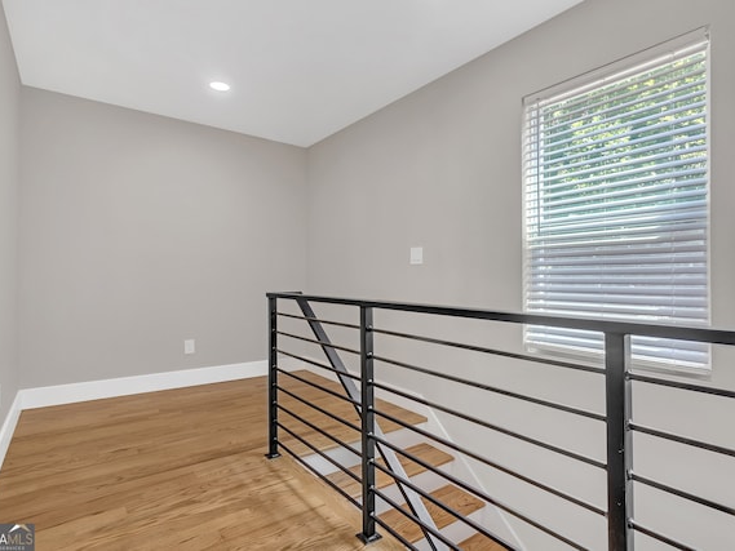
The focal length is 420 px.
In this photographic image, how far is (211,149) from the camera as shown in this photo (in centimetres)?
393

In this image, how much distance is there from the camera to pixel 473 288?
2.74 m

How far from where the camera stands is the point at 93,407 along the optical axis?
3.22 m

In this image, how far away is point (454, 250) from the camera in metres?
2.86

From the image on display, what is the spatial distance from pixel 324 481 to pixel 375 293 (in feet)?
5.93

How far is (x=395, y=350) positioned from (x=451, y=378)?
209cm

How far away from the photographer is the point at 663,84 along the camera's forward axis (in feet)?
6.19

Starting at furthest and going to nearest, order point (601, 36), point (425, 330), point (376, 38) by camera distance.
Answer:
point (425, 330) → point (376, 38) → point (601, 36)

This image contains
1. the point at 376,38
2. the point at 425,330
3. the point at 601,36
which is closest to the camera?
the point at 601,36

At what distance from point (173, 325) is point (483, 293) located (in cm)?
272

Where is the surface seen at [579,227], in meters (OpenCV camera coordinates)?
(1.12, -0.25, 2.22)

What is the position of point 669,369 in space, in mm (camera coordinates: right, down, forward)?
(1322, 413, 1840)

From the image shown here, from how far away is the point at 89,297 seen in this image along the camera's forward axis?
3.36 m

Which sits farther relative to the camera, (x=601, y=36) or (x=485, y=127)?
(x=485, y=127)

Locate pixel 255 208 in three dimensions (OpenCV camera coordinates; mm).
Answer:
(-1133, -677, 4217)

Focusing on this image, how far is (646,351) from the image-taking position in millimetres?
1926

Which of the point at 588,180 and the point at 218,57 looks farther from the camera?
the point at 218,57

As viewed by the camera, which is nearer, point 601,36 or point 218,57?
point 601,36

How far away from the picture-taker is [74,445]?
253 cm

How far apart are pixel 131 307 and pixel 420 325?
2.44 m

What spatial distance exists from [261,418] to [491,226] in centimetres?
206

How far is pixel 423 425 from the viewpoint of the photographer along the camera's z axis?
9.93ft

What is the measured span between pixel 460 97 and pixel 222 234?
2476mm
